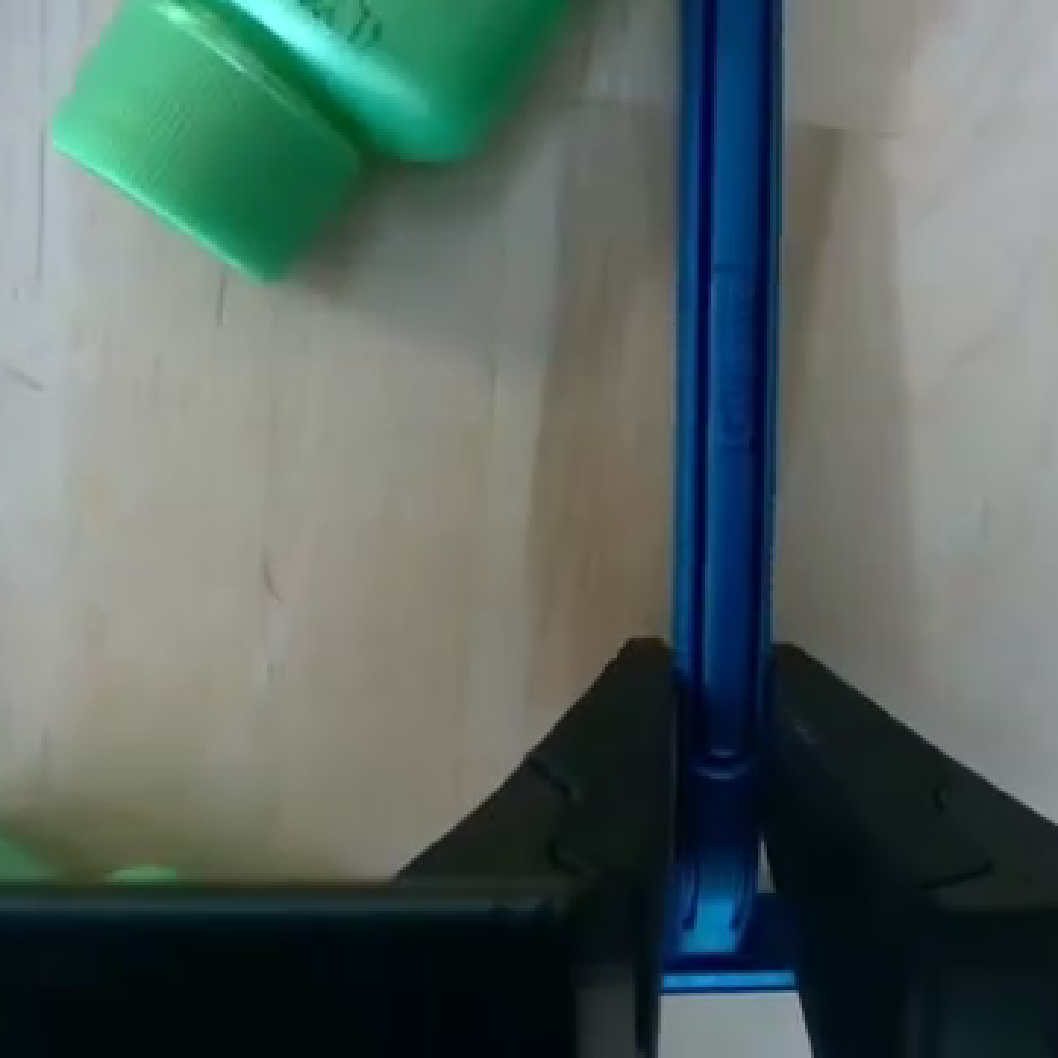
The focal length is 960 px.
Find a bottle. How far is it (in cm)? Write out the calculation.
Location: (242, 98)
Edges: (54, 139), (480, 139)
Apparent size = 480 - 54 = 426 px
Physical size ~ 3.6 cm
Depth = focal length * physical size / apparent size = 960 * 3.6 / 426 = 8.1 cm
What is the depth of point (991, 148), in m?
0.102
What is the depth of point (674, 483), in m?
0.097
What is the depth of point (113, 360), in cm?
9.4
